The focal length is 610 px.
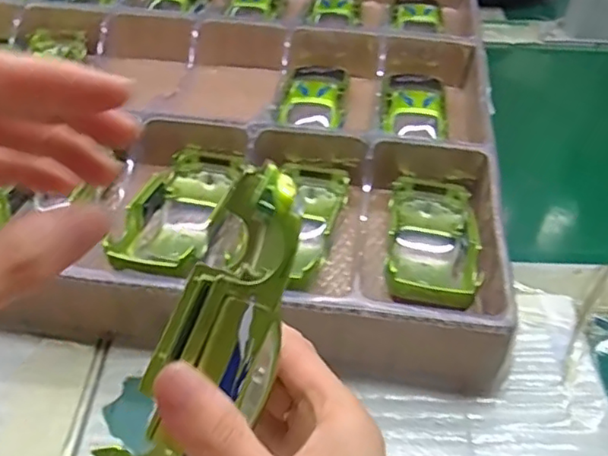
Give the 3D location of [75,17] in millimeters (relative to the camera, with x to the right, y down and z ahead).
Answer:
(-203, -187, 540)

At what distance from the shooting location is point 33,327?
14.24 inches

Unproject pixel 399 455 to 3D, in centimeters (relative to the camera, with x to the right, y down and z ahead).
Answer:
(4.7, 11.3, 30.2)

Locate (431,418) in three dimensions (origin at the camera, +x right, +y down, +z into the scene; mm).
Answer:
(67, 100, 318)

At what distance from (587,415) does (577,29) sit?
0.449 m

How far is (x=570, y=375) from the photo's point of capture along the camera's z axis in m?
0.338

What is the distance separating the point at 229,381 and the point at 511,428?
192 mm

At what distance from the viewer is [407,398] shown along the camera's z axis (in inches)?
12.84

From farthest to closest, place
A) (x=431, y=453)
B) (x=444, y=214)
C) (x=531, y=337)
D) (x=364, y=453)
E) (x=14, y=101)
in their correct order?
(x=444, y=214), (x=531, y=337), (x=431, y=453), (x=364, y=453), (x=14, y=101)

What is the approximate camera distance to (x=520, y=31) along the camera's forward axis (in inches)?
24.58

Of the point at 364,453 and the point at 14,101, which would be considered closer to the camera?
the point at 14,101

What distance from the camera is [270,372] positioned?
0.198m

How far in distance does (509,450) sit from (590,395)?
59mm

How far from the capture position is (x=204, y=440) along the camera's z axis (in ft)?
0.559

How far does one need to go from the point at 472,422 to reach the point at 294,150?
21.5cm

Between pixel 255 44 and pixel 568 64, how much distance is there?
33.8 centimetres

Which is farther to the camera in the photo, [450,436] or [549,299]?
[549,299]

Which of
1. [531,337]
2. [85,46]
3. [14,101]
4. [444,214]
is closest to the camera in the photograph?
[14,101]

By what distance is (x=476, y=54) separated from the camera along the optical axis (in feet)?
1.664

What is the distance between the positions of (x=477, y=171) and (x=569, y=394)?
153 mm

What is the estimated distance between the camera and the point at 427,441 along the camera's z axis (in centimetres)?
30.9

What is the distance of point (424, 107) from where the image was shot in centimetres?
45.5
